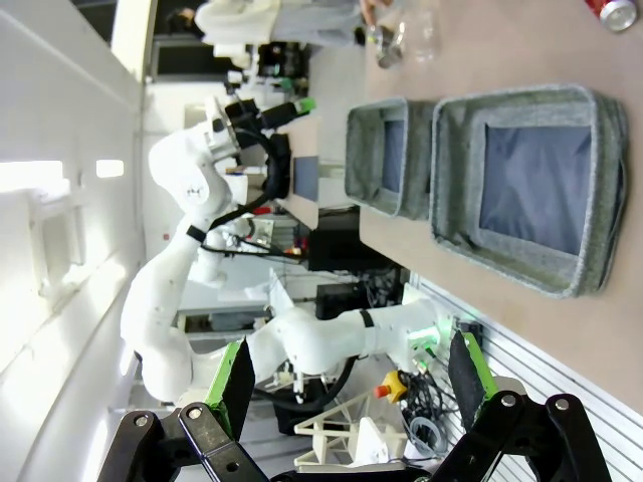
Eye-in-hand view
### What margin of depth does the spot at column 175, row 124 have over the spot at column 348, row 267, in cm?
362

### What is the depth separation between the spot at column 21, row 88 and the spot at column 33, row 195, the farther of the two, in cm?
33

### Is it the spot at column 334, row 362 or the spot at column 71, row 324 that's closer to the camera?
spot at column 334, row 362

### Between the spot at column 175, row 124 and the spot at column 21, row 88, how far is it, in cm?
412

### Checking: how far is the spot at column 458, row 293 from my camera right now, in cm?
61

